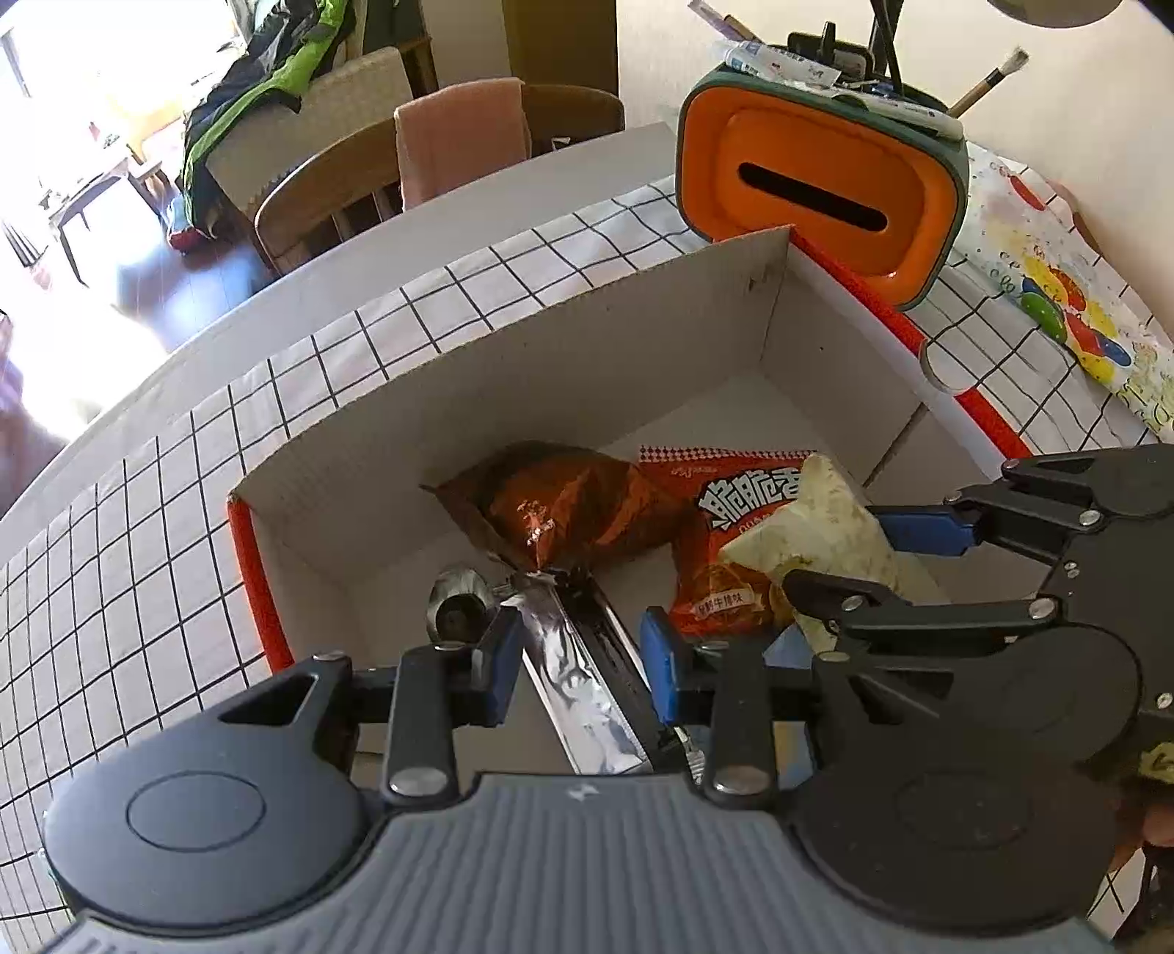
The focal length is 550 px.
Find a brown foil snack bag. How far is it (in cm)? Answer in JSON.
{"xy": [536, 505], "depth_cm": 20.0}
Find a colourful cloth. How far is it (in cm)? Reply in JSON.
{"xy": [458, 133], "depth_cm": 52.4}
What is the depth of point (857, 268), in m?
0.31
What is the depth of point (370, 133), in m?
0.49
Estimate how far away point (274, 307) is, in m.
0.39
